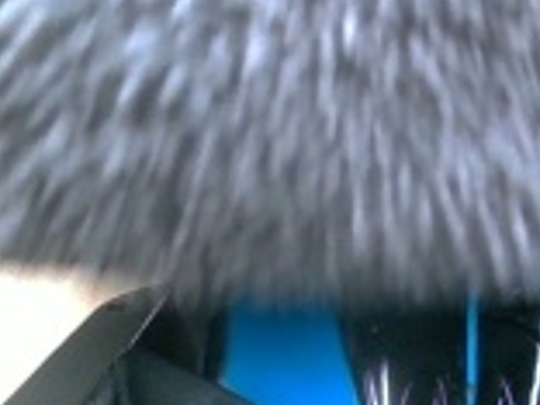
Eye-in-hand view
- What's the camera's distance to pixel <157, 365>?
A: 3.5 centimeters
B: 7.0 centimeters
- B
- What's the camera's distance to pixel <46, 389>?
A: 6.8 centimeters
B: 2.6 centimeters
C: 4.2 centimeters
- A
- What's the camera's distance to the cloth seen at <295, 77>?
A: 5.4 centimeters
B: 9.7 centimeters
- A
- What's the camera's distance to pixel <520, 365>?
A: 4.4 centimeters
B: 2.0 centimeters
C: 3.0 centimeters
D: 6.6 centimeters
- D
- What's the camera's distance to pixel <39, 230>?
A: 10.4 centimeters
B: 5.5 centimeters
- B
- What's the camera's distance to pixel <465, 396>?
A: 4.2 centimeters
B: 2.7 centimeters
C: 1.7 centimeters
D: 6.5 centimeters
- D
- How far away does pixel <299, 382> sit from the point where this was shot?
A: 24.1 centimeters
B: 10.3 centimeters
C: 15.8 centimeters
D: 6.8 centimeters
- D
